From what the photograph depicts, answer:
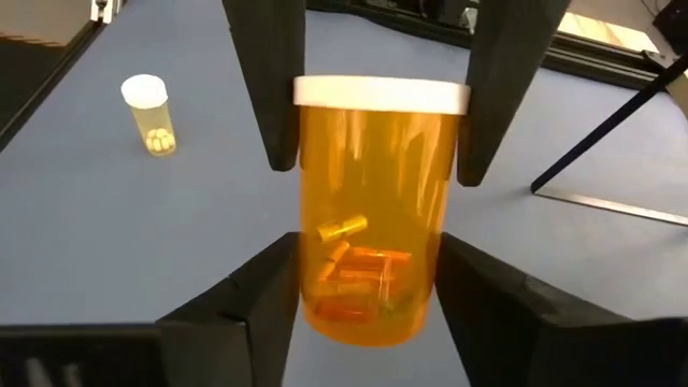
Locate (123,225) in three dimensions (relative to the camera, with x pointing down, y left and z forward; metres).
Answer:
(0.023, 0.153, 0.245)

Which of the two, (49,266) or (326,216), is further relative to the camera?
(49,266)

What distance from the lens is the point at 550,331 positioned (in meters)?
0.058

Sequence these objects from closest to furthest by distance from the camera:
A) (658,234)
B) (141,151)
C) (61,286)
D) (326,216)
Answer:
1. (326,216)
2. (61,286)
3. (141,151)
4. (658,234)

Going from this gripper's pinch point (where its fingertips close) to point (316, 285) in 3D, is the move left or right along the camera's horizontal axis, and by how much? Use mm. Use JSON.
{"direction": "left", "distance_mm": 17}

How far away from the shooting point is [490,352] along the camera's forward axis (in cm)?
7.5

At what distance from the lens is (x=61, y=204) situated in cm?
24.4

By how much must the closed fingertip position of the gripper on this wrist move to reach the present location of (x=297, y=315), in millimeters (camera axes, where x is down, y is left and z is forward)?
(63, 40, 126)

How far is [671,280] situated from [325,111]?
39.5cm

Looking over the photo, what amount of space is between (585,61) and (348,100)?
0.540 m

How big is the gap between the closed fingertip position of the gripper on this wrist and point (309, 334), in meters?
0.145

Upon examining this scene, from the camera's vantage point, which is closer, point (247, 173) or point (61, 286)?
point (61, 286)

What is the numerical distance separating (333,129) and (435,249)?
44 mm

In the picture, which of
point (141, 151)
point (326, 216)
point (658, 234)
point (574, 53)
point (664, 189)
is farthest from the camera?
point (574, 53)

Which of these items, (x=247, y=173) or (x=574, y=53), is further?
(x=574, y=53)

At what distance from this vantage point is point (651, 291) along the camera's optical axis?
0.993 ft

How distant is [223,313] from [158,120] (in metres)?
0.237

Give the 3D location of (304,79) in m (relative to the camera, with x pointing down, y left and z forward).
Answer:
(-0.026, 0.008, 0.079)

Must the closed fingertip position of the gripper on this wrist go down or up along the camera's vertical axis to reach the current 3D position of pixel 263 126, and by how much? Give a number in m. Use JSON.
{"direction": "up", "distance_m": 0.035}

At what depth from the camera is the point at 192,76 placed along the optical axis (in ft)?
1.102

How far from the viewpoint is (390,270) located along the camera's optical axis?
0.089 metres

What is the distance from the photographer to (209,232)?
25.4 cm

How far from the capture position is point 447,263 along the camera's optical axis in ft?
0.310

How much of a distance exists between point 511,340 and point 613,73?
56.5 cm

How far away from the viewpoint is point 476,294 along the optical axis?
8.0 centimetres

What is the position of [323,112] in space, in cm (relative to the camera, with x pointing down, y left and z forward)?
(-1.8, 0.4, 8.0)

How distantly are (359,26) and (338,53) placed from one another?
6.8cm
